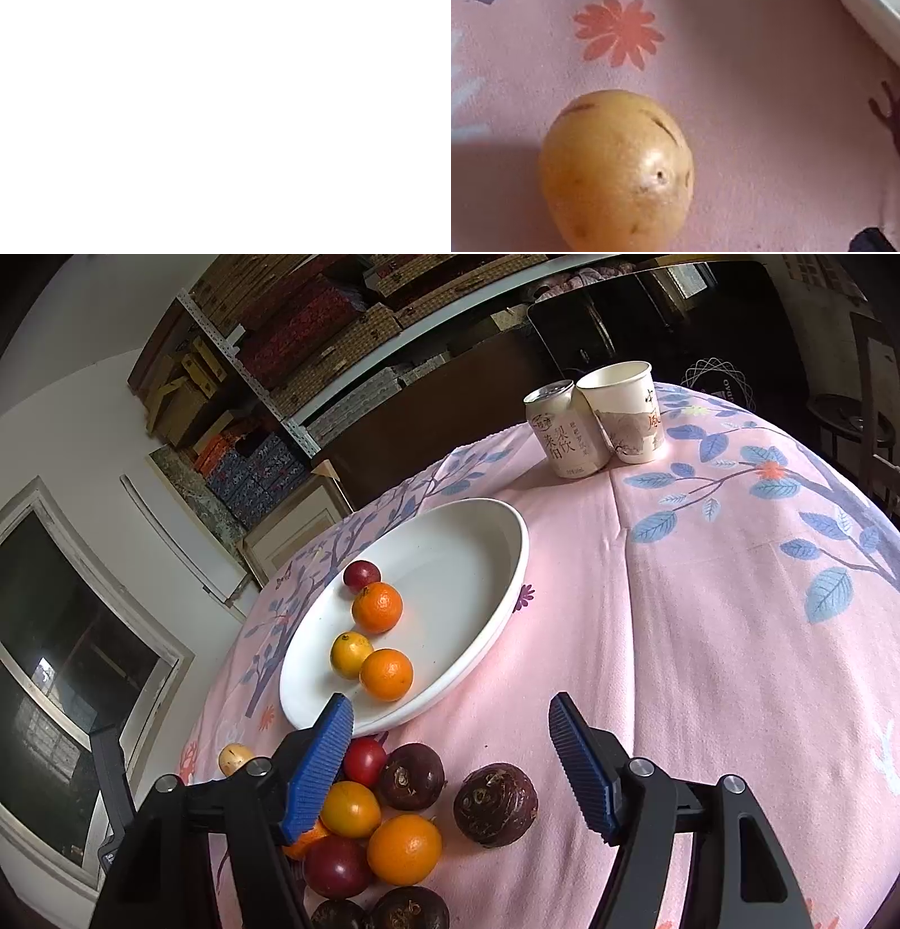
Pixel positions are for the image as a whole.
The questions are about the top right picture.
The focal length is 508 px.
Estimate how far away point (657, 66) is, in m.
0.173
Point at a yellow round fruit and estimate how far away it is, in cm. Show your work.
Position in the image: (616, 185)
Edges: (546, 202), (691, 150)
Span in the image = √((691 - 546)² + (202 - 150)²) = 154 px
True span ≈ 3.6 cm
Distance from the camera = focal length × true span / span in the image = 508 × 3.6 / 154 = 11.9 cm
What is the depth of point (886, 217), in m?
0.149
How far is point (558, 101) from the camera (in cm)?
16.0
